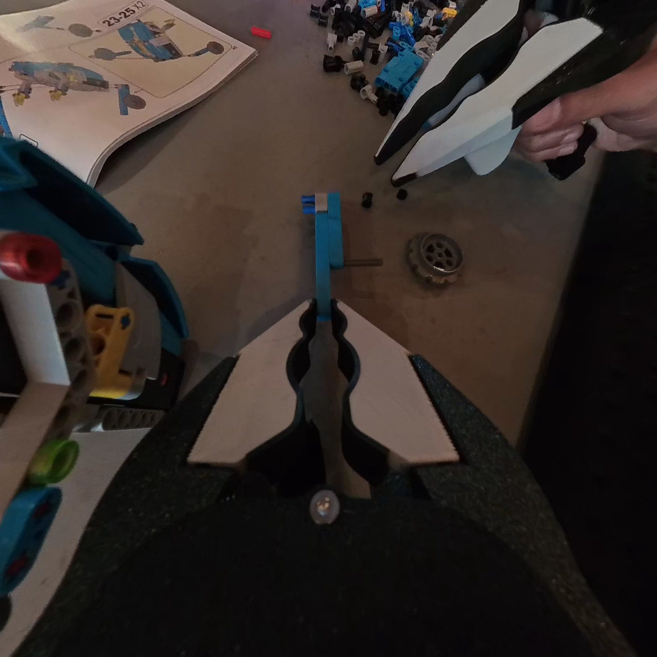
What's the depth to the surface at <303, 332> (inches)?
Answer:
4.2in
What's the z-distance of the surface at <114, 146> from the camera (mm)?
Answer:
165mm
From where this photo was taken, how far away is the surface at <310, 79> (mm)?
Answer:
232mm
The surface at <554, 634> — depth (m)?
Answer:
0.038m
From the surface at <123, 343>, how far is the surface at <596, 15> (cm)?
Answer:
23.1cm
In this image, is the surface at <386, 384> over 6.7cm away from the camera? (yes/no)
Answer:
yes
